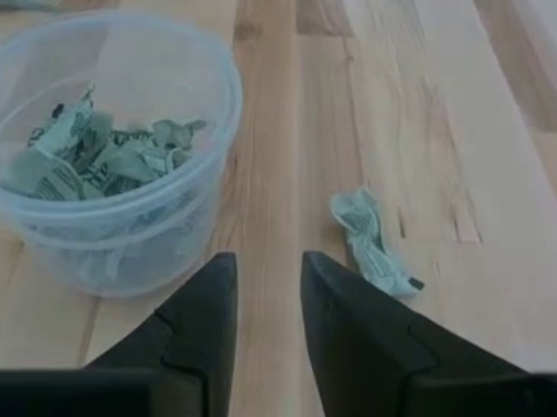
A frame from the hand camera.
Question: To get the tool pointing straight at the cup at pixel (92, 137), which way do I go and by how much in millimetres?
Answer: 63 mm to the left, then 4 mm up

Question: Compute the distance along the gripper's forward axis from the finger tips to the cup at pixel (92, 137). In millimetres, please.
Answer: 98 mm

